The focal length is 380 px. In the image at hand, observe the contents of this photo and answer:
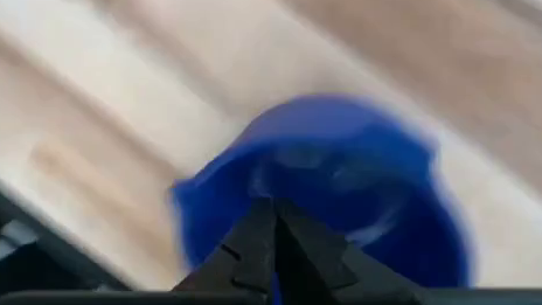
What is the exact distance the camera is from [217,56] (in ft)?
0.489

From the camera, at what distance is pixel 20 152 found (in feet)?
0.650

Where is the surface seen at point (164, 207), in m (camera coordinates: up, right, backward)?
(-0.028, -0.055, -0.191)

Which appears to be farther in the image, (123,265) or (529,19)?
(123,265)

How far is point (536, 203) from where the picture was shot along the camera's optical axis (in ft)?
0.487

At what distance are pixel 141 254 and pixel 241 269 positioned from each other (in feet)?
0.547

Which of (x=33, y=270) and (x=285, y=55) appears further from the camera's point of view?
(x=33, y=270)

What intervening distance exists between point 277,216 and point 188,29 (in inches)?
3.59

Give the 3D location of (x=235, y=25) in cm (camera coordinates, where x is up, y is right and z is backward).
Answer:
(4.8, -1.4, -14.2)

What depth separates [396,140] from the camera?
0.146 m

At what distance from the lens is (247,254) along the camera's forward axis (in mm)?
70

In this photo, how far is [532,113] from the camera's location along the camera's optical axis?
13.5 cm

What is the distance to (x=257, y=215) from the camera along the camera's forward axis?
0.091m

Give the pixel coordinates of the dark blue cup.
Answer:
(349, 199)

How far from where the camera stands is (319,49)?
0.459 feet

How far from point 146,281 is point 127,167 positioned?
0.254 ft

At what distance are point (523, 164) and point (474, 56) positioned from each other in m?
0.044

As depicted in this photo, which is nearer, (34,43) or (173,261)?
(34,43)
